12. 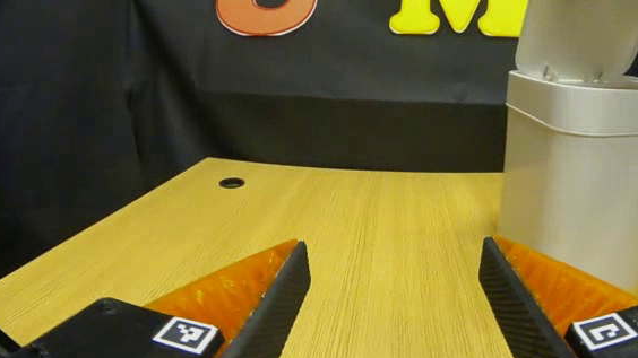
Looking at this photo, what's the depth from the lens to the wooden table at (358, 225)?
It's about 52.5 centimeters away.
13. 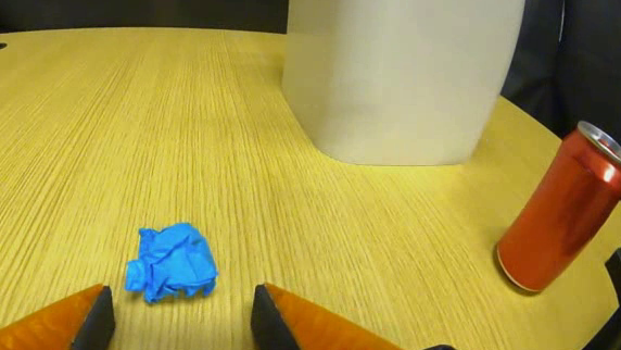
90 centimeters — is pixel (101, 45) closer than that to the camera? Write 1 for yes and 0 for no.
1
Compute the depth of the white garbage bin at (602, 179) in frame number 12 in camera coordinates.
It's roughly 23.4 centimeters from the lens.
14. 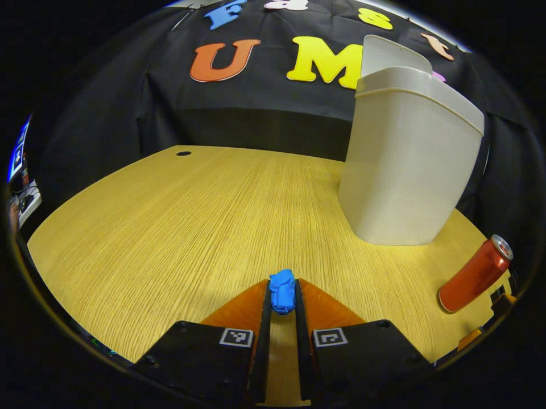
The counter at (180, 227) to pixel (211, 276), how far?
Around 9.5 centimeters.
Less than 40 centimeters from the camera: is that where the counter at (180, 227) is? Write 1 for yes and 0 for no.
1
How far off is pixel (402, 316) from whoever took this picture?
Its depth is about 11.4 centimeters.
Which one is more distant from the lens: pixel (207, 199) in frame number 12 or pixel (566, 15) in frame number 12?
That's pixel (207, 199) in frame number 12.
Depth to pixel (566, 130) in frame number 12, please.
Around 23.2 centimeters.
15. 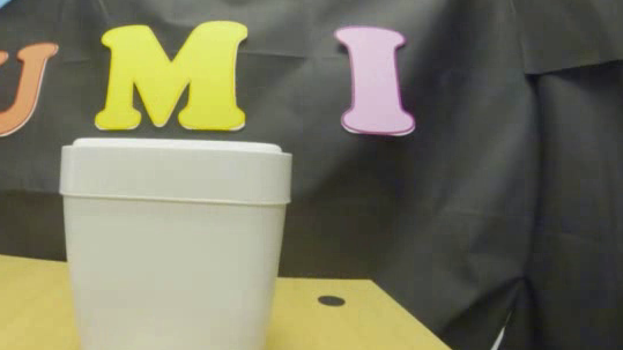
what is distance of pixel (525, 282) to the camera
Roughly 78.6 centimeters from the viewpoint.
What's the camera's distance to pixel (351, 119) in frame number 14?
51.7 centimeters.
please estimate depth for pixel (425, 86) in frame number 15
I'd estimate 81.6 centimeters.
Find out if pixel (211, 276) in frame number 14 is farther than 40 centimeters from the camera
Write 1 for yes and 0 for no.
0
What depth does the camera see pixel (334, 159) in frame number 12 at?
About 77.3 centimeters.
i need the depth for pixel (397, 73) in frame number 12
Approximately 67.5 centimeters.
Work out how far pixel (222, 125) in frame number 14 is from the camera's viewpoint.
Estimated at 59.5 centimeters.
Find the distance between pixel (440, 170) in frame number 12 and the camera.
About 72.0 centimeters.
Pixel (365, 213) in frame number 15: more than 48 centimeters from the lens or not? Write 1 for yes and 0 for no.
1
